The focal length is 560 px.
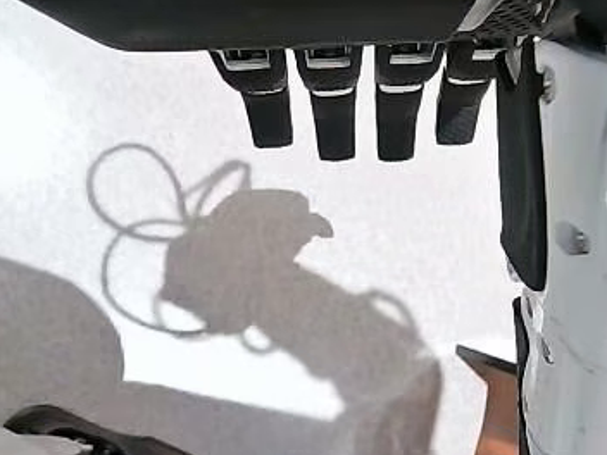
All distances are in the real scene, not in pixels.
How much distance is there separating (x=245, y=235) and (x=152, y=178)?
9.7 centimetres

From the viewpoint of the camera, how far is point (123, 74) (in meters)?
0.54

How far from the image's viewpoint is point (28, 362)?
46.1 cm

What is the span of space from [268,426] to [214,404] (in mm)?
48

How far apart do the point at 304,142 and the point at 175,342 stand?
22.1cm

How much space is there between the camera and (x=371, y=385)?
50.9 centimetres

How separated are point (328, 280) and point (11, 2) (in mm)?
385

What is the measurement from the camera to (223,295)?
1.649 feet

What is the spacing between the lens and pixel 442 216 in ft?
1.86

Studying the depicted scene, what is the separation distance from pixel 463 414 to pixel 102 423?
1.010 ft

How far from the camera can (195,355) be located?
486mm

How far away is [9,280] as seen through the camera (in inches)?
18.57

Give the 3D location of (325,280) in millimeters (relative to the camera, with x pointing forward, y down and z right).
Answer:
(525, 48, 21)

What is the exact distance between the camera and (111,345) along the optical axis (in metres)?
0.48

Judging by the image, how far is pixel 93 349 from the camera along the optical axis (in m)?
0.47

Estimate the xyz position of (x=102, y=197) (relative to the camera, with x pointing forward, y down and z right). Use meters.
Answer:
(0.503, -0.028, -0.171)

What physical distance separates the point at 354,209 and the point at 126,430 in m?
0.27

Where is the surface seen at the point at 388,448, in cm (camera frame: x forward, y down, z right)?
(49.8, 19.3, 7.6)
